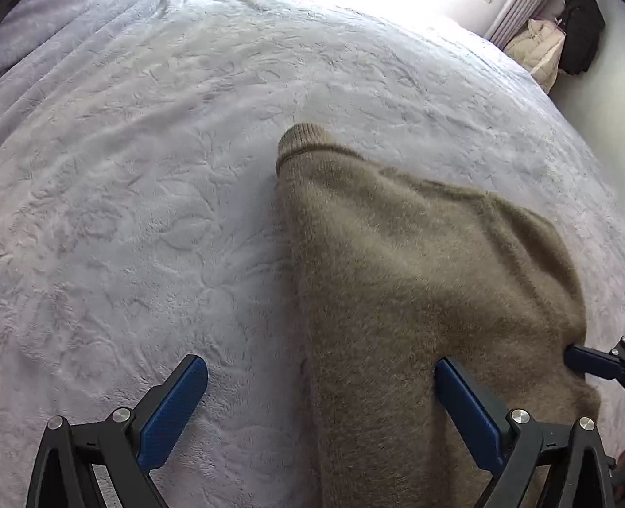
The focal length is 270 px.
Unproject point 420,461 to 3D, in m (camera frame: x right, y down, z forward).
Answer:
(0.046, 0.087, 0.085)

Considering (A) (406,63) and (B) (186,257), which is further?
(A) (406,63)

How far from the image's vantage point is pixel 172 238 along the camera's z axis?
5.68 inches

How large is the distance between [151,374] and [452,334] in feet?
0.477

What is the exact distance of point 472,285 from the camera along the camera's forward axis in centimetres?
12.6

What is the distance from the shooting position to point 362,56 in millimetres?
314

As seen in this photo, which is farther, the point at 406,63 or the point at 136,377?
the point at 406,63

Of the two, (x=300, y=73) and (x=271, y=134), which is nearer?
(x=271, y=134)

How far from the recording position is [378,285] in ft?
0.372

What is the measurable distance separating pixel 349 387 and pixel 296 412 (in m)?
0.034

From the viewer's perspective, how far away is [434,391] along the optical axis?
0.099 meters

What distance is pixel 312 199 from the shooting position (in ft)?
0.432

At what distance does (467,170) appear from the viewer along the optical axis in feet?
0.771

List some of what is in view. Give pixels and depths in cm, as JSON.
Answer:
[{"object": "pale lavender bed cover", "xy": [139, 197], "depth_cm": 15.3}, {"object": "tan knitted sweater", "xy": [404, 285], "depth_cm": 11.6}]

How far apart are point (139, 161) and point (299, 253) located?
151mm

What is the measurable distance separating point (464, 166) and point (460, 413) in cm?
23.9

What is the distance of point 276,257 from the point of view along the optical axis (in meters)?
0.150

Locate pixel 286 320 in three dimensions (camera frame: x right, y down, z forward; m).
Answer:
(-0.013, 0.033, 0.134)
